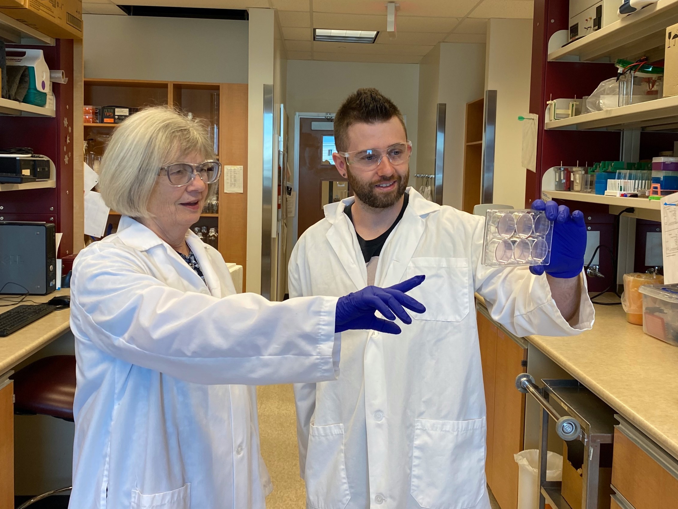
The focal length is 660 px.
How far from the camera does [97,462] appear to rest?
4.39 ft

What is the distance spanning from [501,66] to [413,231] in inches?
148

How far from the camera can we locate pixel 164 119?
145 centimetres

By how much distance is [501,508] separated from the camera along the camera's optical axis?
274 cm

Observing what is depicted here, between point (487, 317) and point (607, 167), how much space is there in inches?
32.7

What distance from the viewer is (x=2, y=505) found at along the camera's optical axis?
1969mm

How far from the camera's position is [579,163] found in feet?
10.2

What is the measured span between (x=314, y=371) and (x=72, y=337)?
2.10 meters

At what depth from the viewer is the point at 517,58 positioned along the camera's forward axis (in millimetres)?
5034

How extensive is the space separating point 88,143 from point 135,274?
467 centimetres

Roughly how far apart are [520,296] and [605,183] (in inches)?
51.7

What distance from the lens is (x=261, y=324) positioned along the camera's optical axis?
1.06 meters

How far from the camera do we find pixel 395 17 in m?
4.76

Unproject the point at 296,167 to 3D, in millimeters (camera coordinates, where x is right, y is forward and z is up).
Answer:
(-487, 7634, 1006)

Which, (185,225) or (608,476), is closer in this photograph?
(185,225)

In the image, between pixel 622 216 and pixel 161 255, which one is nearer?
pixel 161 255

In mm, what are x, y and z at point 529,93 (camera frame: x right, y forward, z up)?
(1411, 4861, 1195)

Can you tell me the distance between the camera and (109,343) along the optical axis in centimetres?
118

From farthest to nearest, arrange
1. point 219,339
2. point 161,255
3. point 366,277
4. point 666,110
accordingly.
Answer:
1. point 666,110
2. point 366,277
3. point 161,255
4. point 219,339

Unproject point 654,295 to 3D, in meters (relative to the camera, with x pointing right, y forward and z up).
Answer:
(1.10, 2.28, -0.14)

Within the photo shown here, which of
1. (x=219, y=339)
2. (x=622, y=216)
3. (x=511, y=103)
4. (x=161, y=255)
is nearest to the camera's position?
(x=219, y=339)

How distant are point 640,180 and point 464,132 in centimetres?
361

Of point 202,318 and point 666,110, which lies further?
point 666,110
